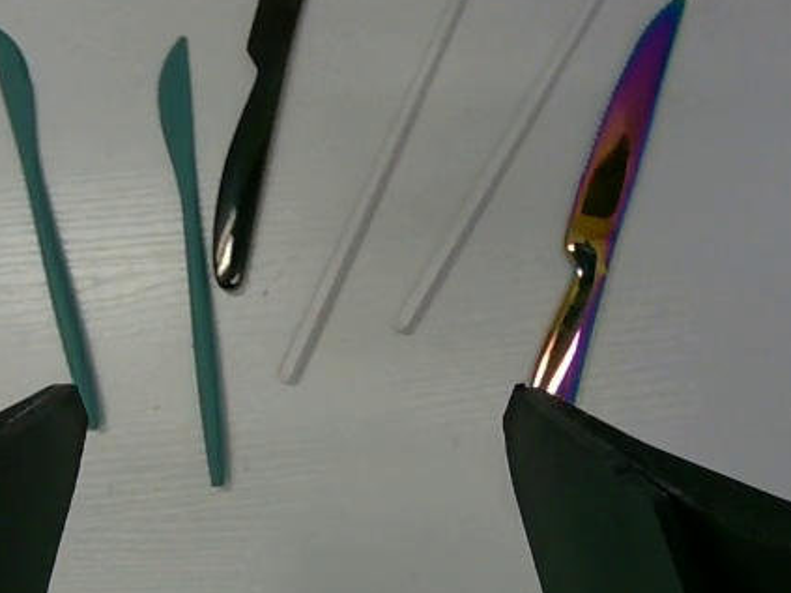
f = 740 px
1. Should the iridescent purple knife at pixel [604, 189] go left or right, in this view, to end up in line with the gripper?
Left.
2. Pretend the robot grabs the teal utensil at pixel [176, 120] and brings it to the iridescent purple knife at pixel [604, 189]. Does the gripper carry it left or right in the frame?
Right.
